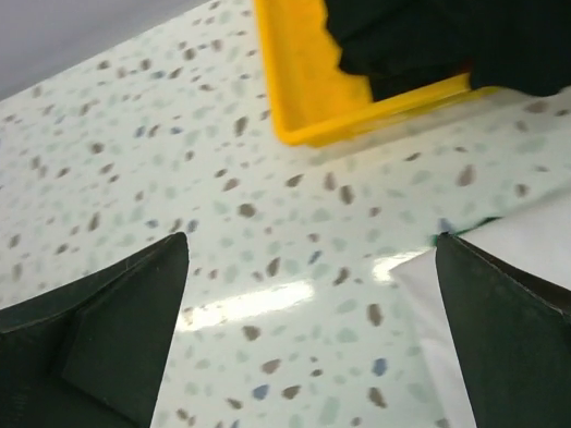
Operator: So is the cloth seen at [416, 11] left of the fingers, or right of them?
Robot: Right
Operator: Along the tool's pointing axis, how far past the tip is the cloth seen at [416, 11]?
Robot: 20.9 cm
